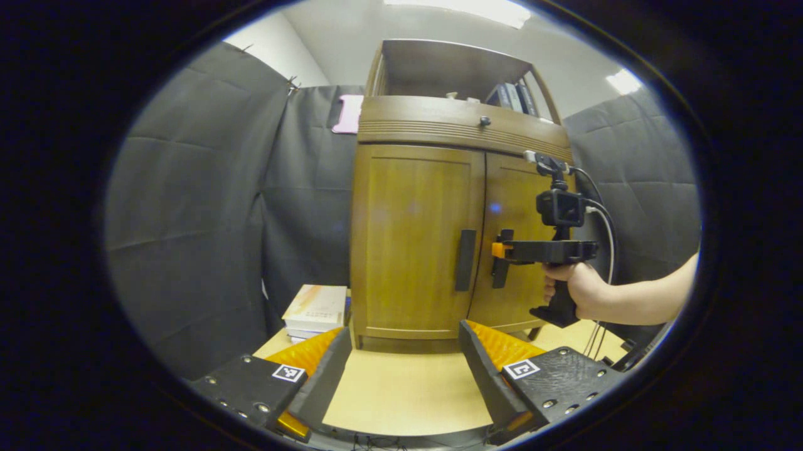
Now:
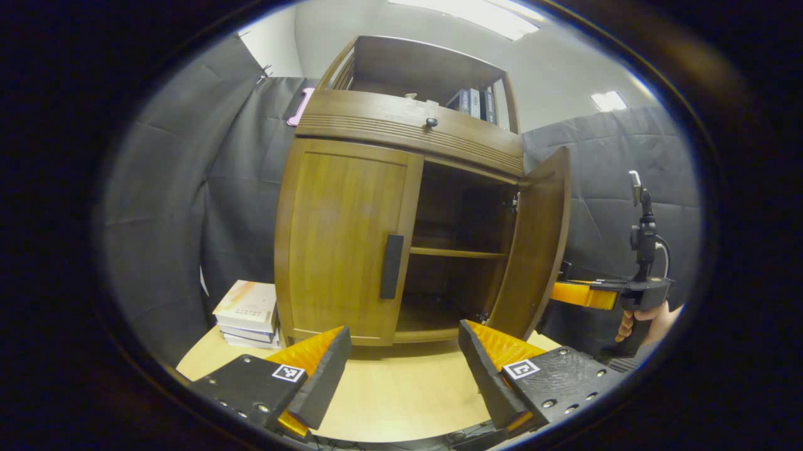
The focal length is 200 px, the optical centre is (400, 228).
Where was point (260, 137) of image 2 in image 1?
[308, 147]
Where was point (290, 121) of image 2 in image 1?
[335, 129]
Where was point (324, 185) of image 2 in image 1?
[395, 188]
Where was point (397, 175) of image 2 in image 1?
[462, 174]
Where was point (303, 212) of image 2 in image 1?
[377, 215]
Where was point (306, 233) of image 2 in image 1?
[381, 234]
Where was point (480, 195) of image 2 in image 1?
hidden
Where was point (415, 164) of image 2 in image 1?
[477, 162]
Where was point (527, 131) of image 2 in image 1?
[564, 119]
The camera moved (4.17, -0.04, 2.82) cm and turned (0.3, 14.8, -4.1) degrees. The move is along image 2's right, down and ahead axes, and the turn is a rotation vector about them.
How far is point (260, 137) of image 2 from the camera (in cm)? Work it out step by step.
In image 1: (308, 147)
Lens distortion: too large to triangulate
Depth ≈ 76.4 cm
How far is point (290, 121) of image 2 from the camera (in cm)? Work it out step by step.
In image 1: (335, 129)
Lens distortion: too large to triangulate
Depth ≈ 85.2 cm
